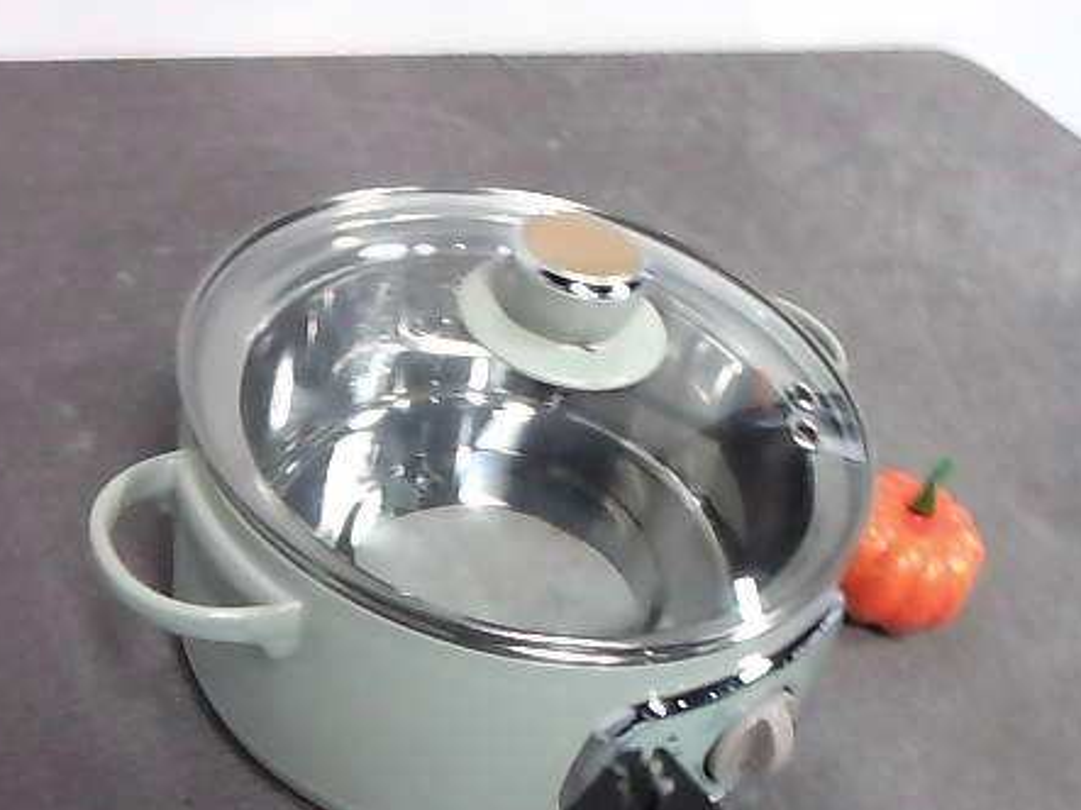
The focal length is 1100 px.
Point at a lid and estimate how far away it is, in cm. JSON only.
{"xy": [503, 413], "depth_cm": 49.1}
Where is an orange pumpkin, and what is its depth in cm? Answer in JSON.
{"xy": [913, 567], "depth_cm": 51.1}
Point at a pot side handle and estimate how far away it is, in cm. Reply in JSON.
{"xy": [269, 623], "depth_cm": 31.8}
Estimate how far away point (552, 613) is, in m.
0.487
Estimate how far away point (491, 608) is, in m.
0.480
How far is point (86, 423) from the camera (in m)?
0.508
